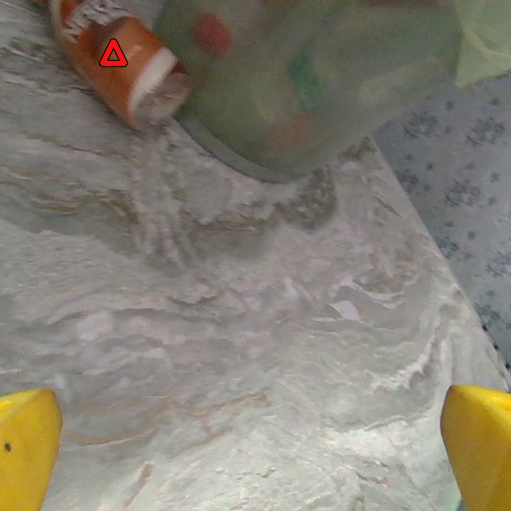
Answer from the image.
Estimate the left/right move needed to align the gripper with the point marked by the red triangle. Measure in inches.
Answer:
3.5 inches to the left
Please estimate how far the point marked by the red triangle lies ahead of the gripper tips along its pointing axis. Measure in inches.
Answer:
9.5 inches
